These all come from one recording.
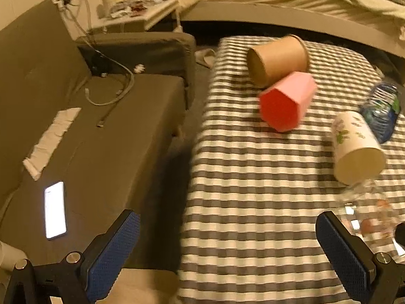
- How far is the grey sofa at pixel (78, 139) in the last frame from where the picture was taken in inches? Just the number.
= 22.5
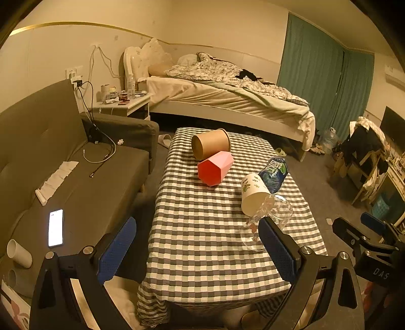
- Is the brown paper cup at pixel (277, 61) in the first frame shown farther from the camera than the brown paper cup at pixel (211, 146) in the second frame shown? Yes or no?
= no
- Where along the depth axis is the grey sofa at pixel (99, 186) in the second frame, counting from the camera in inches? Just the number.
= 22.9
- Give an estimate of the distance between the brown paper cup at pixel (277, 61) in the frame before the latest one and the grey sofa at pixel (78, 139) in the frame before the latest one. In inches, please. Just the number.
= 24.5
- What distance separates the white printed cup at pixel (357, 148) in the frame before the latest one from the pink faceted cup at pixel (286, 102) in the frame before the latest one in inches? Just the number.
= 4.2
